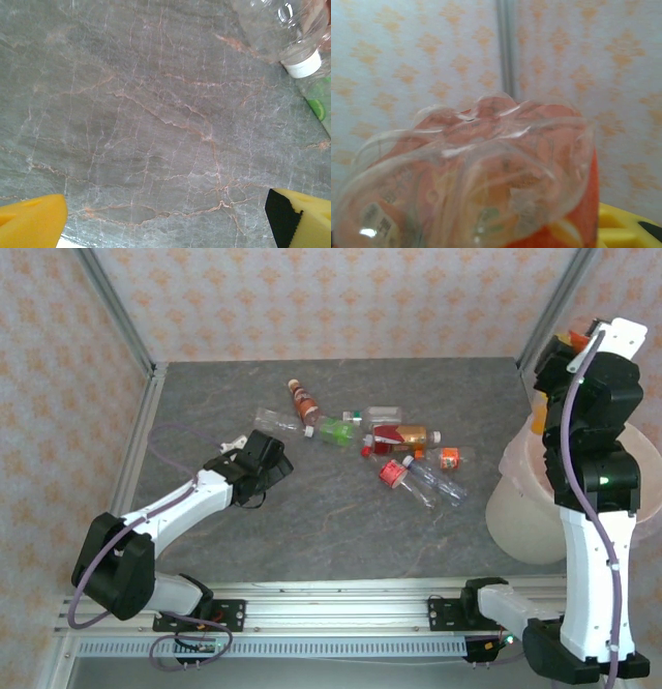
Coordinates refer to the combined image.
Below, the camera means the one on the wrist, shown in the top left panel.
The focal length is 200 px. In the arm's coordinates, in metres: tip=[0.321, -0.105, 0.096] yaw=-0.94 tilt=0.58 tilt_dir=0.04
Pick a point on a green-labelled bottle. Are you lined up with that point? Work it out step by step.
Green-labelled bottle: pixel (316, 105)
Going straight down, the gripper lands at: (131, 167)
Gap right in the picture ≈ 0.200 m
Gap up in the picture ≈ 0.056 m
Picture right, in the arm's axes = (cos(yaw), sin(yaw)) = (cos(-0.94), sin(-0.94)) = (0.590, -0.808)
Picture up, in the arm's axes = (-sin(yaw), cos(yaw)) = (0.808, 0.590)
Move = gap right × picture right + gap up × picture up = 0.200 × (0.590, -0.808) + 0.056 × (0.808, 0.590) = (0.163, -0.129) m
Target = tip + move = (0.321, -0.105) + (0.163, -0.129) = (0.484, -0.234) m
Length of the move = √(0.163² + (-0.129)²) = 0.208 m
Lined up (within 0.02 m)? 0.208 ≥ 0.02, so no
